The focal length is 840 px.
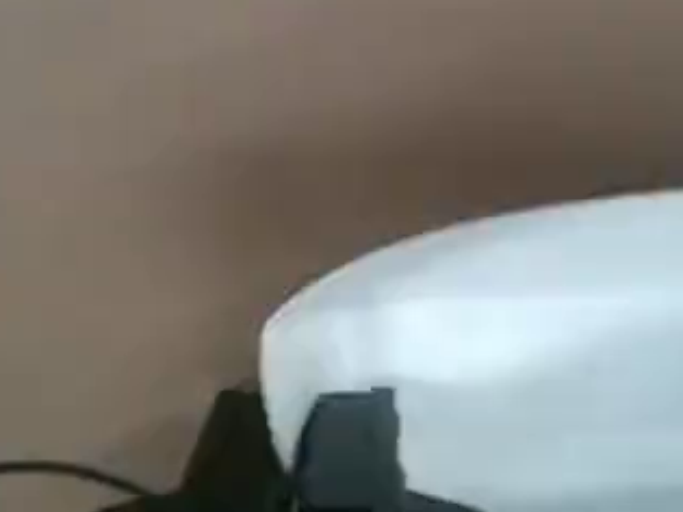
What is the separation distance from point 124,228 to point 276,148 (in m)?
0.04

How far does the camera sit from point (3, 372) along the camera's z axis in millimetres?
182

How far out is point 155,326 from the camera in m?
0.18

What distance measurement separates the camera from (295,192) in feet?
0.55

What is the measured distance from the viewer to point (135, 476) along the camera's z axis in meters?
0.19

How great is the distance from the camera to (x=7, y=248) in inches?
6.80

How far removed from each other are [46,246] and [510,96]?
9.8cm

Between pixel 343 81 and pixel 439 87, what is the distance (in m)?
0.02

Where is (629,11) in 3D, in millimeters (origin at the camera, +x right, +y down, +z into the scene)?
(54, -46, 152)

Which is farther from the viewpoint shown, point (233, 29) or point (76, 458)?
point (76, 458)

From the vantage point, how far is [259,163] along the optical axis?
0.541 feet

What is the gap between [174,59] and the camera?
159 mm

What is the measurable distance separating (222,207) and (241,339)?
2.8cm

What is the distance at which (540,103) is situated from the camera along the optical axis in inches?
6.24

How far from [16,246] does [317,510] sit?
93mm

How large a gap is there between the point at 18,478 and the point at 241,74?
0.10 m

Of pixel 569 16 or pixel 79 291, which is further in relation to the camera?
pixel 79 291

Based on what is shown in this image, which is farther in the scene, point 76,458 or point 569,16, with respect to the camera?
point 76,458

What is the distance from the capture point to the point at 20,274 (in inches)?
6.87

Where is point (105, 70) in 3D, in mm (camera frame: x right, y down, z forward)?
(-46, -36, 160)

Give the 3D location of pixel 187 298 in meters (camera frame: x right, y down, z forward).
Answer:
(-0.032, 0.008, 0.175)
